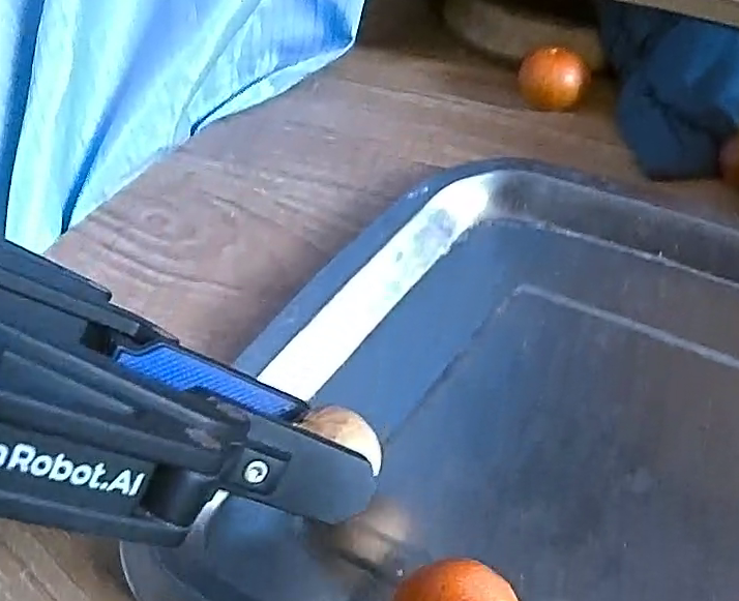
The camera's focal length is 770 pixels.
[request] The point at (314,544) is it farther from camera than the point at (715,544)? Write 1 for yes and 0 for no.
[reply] 1
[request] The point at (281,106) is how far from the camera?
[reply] About 15.3 inches.
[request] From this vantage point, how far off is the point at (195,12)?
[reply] About 13.4 inches.
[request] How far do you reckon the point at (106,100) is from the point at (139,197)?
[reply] About 2.0 inches.
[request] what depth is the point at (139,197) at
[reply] About 14.0 inches.
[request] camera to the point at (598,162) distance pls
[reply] About 11.8 inches.
